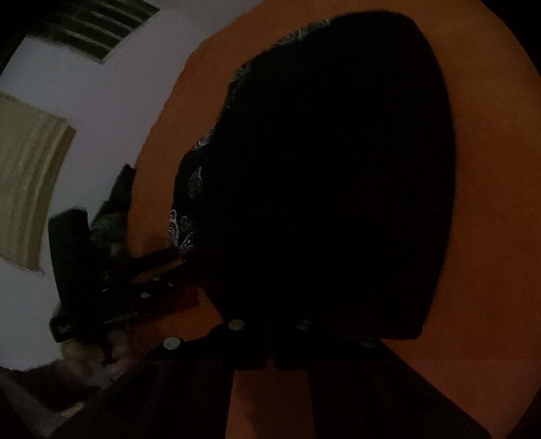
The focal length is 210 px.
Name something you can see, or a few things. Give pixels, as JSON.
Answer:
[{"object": "slatted vent", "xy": [98, 27]}, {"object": "orange table", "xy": [490, 203]}, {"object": "tan panel", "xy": [30, 179]}]

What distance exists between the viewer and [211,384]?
0.060m

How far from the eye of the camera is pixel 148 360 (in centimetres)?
6.6

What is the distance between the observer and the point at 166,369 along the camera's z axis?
63 mm

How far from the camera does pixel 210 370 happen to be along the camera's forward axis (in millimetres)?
67
